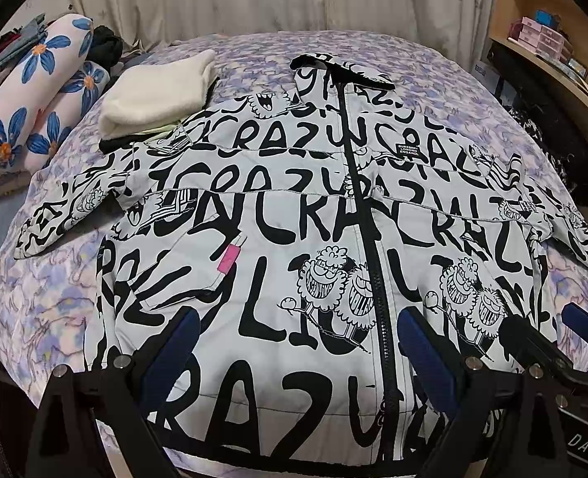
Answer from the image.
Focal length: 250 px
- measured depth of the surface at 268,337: 21.9 cm
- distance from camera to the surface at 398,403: 16.6 cm
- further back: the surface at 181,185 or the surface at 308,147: the surface at 308,147
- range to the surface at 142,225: 30.4 cm
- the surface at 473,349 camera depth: 18.3 cm
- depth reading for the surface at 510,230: 27.7 cm
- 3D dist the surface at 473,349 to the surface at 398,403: 9.3 cm
